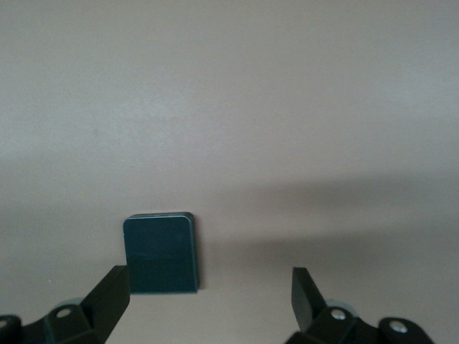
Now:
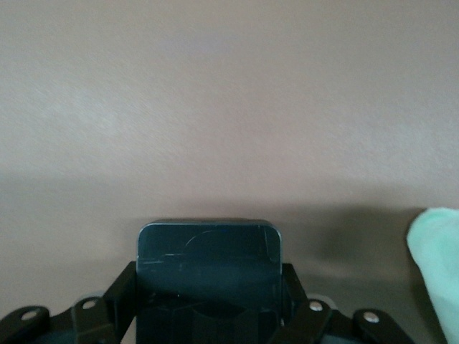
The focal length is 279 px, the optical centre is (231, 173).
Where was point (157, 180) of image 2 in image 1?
[444, 124]
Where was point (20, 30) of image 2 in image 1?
[346, 52]
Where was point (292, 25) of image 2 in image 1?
out of view
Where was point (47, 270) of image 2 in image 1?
[385, 189]
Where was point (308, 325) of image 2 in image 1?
on the gripper
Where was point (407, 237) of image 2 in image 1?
out of view
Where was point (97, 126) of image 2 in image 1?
[401, 99]
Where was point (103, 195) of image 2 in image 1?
[412, 139]
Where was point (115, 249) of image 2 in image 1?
[424, 169]
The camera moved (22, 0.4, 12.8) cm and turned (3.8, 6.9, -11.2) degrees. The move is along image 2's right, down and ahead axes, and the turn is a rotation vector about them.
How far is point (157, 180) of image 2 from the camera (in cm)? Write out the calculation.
In image 1: (444, 124)
Lens distortion: small
With the camera's turn undone = (444, 124) rotated by (-3.8, -6.9, 11.2) degrees = (398, 181)
Shift in x = 398 − 157 = 241 px
Pixels from centre = 398 − 231 = 167 px
Depth = (focal length × move right − pixels from centre × move ahead) ÷ shift = (279 × 22 − 167 × 12.8) ÷ 241 = (6138 − 2137.6) ÷ 241 = 4000.4 ÷ 241 = 16.6 cm
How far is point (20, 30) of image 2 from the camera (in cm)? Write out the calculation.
In image 1: (346, 52)
Lens distortion: small
With the camera's turn undone = (346, 52) rotated by (-3.8, -6.9, 11.2) degrees = (324, 98)
Shift in x = 324 − 20 = 304 px
Pixels from centre = 324 − 231 = 93 px
Depth = (focal length × move right − pixels from centre × move ahead) ÷ shift = (279 × 22 − 93 × 12.8) ÷ 304 = (6138 − 1190.4) ÷ 304 = 4947.6 ÷ 304 = 16.3 cm
